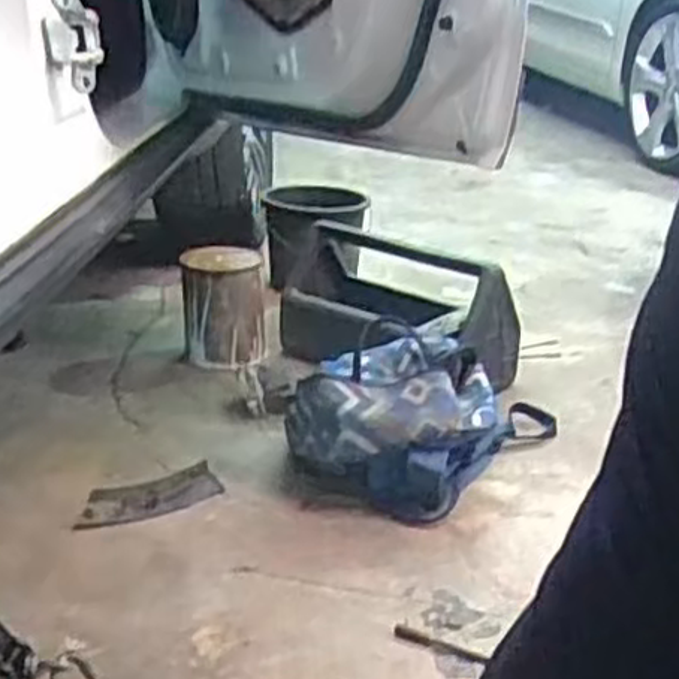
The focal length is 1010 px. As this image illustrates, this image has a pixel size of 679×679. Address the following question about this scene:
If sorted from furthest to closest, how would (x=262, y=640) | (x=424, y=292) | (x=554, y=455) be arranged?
(x=424, y=292) → (x=554, y=455) → (x=262, y=640)

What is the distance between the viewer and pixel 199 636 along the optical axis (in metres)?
1.215

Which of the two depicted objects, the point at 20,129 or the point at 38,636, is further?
the point at 20,129

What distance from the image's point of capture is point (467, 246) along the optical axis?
9.603ft

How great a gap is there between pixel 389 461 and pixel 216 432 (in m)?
0.400

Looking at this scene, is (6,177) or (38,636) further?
(6,177)

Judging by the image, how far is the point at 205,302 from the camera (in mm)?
1894

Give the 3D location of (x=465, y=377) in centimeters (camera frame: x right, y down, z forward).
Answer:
(20.2, 6.1, 160.7)

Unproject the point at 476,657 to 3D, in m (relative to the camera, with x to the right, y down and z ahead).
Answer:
(0.163, 0.379, 1.177)

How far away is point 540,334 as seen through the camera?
2.205 metres

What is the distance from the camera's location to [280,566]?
1.360 meters

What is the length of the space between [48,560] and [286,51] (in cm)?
82.8

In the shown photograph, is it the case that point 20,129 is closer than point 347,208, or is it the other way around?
point 20,129

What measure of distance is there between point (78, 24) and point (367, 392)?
0.618 meters

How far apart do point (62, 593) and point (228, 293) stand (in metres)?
0.759

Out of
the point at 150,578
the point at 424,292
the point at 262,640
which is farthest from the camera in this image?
the point at 424,292

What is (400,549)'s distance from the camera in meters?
1.391

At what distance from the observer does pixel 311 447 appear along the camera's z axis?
1.507 m

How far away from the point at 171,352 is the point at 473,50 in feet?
3.160

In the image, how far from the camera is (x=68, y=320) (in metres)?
2.127

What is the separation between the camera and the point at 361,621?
1.227m

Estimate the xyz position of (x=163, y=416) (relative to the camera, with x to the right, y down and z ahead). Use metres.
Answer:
(-0.310, 0.138, 1.815)

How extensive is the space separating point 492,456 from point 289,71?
2.250 ft
